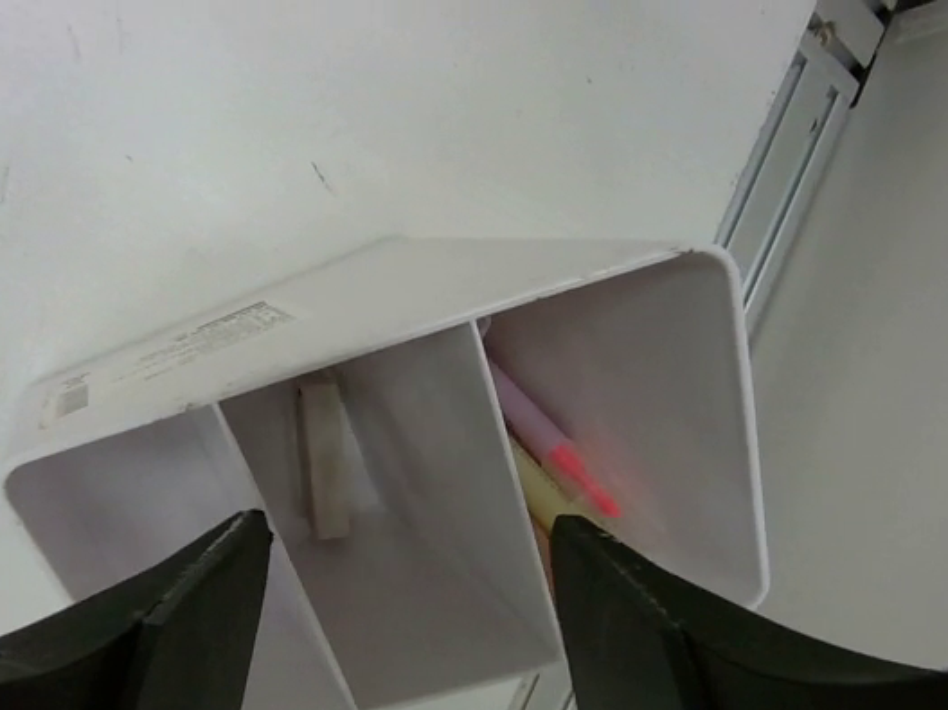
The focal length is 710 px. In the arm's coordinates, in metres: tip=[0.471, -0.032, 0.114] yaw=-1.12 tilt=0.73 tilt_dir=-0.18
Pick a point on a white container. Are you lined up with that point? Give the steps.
White container: at (157, 439)
Where the gripper would land if it went straight down: (261, 411)
Offset right in the image ≈ -0.034 m
Offset up in the image ≈ -0.004 m
Image right, in the arm's axes = (cos(yaw), sin(yaw)) = (cos(-1.12), sin(-1.12)) = (0.436, -0.900)
Image up, in the arm's axes = (-sin(yaw), cos(yaw)) = (0.900, 0.436)
Move = offset right × image right + offset up × image up = -0.034 × (0.436, -0.900) + (-0.004) × (0.900, 0.436) = (-0.018, 0.029) m
Target = tip + move = (0.471, -0.032) + (-0.018, 0.029) = (0.453, -0.003) m
Length of the move = √((-0.018)² + 0.029²) = 0.034 m
Lined up (within 0.02 m)? 0.034 ≥ 0.02, so no
